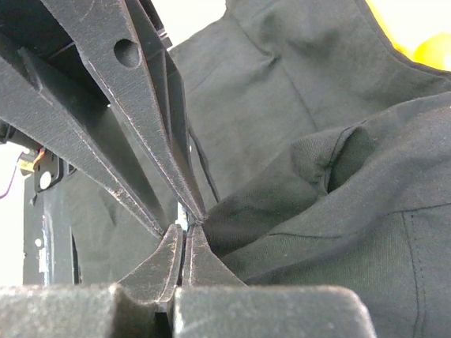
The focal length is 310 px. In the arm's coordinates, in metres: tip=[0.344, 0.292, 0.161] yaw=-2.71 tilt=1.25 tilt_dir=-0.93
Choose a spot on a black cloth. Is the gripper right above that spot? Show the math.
Black cloth: pixel (318, 70)
Going straight down, the gripper lands at: (226, 242)
Error right in the picture ≈ 0.053 m
Error up in the picture ≈ 0.154 m
Picture right, in the arm's axes = (cos(yaw), sin(yaw)) = (cos(-2.71), sin(-2.71)) = (-0.908, -0.418)
Picture up, in the arm's axes = (-sin(yaw), cos(yaw)) = (0.418, -0.908)
Move = error right · picture right + error up · picture up = 0.053 · (-0.908, -0.418) + 0.154 · (0.418, -0.908) = (0.016, -0.162) m
Target = tip + move = (0.344, 0.292) + (0.016, -0.162) = (0.360, 0.130) m
Distance to move = √(0.016² + (-0.162)²) = 0.163 m
Lined up (within 0.02 m)? 0.163 ≥ 0.02, so no
